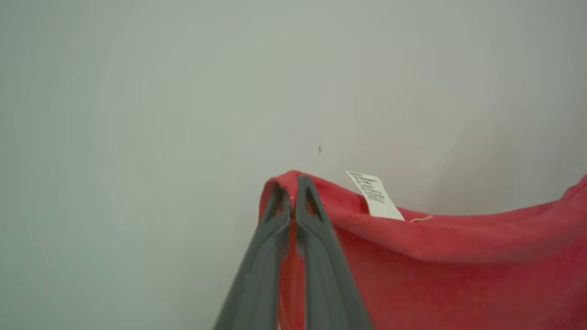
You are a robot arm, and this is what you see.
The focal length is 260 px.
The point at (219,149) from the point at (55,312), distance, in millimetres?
253
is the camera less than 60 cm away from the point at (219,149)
Yes.
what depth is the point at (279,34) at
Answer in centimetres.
21.3
